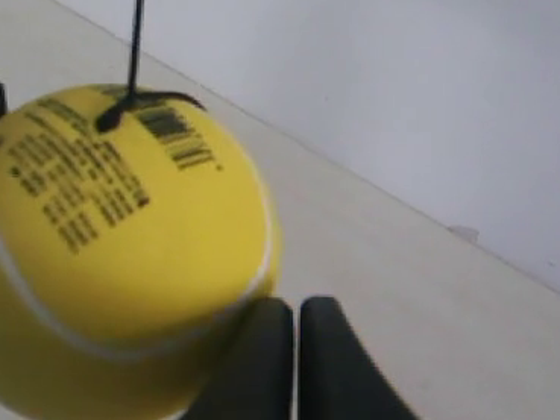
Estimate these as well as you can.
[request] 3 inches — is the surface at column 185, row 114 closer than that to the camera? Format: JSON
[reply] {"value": false}
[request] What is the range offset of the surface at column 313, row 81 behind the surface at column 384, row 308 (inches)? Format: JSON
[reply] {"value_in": 4.0}
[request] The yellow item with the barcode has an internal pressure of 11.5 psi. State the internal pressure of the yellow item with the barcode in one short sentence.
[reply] Its internal pressure is 11.5 psi.
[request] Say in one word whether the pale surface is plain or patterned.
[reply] Plain
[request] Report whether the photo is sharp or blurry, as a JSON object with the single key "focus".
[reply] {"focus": "blurry"}
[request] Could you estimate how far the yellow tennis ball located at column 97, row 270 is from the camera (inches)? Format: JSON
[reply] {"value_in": 4.0}
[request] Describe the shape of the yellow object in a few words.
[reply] Round, like a ball
